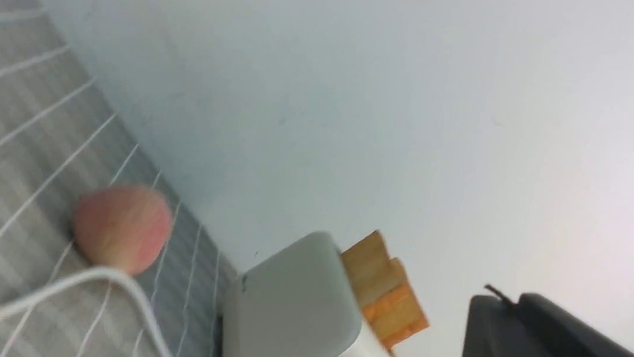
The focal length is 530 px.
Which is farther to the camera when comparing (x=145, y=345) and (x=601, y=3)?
(x=601, y=3)

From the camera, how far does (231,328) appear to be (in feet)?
1.826

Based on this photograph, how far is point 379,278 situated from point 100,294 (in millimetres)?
270

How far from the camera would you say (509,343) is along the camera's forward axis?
0.311ft

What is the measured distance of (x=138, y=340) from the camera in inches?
17.80

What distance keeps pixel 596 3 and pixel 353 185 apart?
0.419 meters

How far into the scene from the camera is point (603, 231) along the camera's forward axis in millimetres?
886

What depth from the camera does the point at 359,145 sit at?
0.795m

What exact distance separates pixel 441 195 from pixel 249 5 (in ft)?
1.326

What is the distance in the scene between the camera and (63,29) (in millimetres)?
700

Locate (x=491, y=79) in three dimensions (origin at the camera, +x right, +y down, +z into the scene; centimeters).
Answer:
(25.5, -14.5, 79.3)

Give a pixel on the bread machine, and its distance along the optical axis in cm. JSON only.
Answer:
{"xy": [287, 320], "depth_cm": 51.7}

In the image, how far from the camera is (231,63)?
28.89 inches

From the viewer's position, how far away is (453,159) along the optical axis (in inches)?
32.50

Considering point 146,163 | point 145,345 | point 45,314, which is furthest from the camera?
point 146,163

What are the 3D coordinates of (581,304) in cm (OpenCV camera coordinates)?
(45.7, 21.8, 92.9)

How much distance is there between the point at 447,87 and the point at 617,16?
0.807 ft

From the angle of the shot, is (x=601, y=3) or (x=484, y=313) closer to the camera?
(x=484, y=313)
